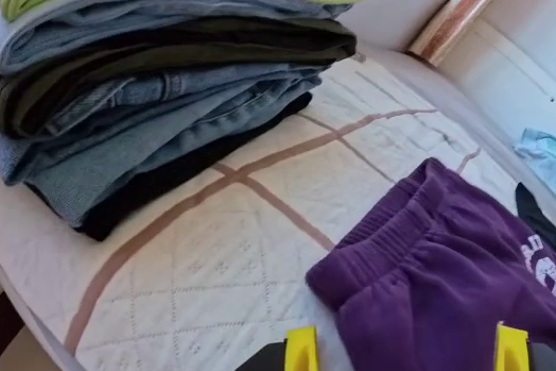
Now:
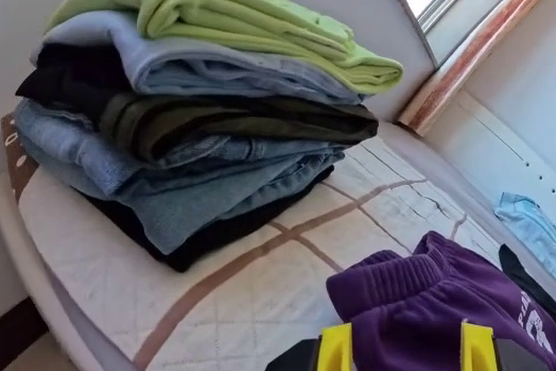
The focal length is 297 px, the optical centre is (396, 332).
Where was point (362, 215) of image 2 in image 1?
[341, 147]
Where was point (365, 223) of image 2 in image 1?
[343, 157]
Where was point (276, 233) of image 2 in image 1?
[217, 177]
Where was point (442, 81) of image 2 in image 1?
[457, 9]
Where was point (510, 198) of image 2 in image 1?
[533, 134]
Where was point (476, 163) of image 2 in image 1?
[496, 96]
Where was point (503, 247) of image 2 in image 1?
[520, 186]
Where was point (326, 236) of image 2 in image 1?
[283, 175]
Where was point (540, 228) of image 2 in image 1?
out of view
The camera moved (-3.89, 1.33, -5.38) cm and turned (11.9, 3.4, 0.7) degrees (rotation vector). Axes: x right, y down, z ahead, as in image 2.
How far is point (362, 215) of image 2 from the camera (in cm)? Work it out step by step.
Match in image 1: (341, 147)
Lens distortion: too large to triangulate
Estimated depth ~ 39.9 cm
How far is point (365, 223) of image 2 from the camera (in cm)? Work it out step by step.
Match in image 1: (343, 157)
Lens distortion: too large to triangulate
Estimated depth ~ 38.6 cm
